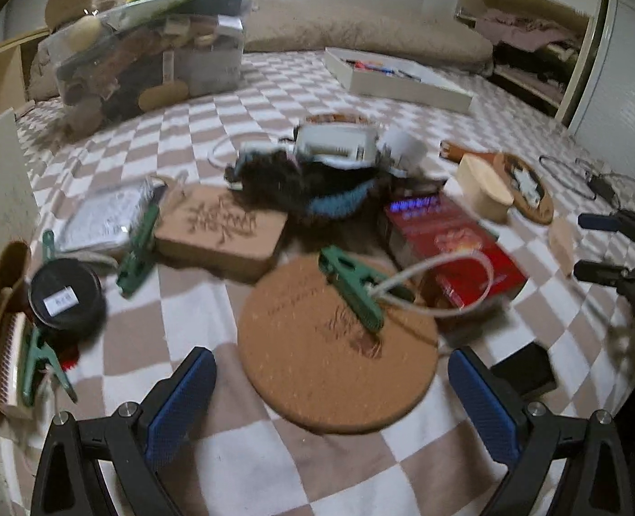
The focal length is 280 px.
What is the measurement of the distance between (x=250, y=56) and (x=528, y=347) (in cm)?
88.4

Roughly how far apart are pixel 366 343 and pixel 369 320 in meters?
0.010

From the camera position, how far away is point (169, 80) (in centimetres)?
34.3

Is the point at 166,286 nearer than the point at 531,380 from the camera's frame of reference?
No

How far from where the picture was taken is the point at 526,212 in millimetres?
223

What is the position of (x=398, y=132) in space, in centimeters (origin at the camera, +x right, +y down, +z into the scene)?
(6.8, -10.7, 21.4)

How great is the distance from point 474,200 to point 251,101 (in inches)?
12.89

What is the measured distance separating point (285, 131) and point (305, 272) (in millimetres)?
202

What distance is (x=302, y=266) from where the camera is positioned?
147 mm

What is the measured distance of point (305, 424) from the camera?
95mm

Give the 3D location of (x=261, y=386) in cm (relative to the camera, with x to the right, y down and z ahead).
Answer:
(-2.3, 5.2, 10.3)

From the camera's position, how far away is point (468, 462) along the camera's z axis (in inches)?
3.33

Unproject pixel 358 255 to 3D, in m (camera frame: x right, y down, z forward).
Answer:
(0.025, -0.002, 0.170)

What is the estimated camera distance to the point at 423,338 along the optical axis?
4.80 inches

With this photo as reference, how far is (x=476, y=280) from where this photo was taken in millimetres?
121

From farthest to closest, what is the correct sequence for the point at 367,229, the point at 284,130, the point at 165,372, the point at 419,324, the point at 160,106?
the point at 160,106 → the point at 284,130 → the point at 367,229 → the point at 419,324 → the point at 165,372

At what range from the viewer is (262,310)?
12.7 centimetres

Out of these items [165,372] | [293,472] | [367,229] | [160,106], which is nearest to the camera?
[293,472]

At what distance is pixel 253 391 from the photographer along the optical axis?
0.105 metres

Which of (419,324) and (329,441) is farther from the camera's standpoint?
(419,324)

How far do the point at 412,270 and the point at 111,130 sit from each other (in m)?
0.449

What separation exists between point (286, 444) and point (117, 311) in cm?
11.3

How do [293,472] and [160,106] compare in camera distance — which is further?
[160,106]
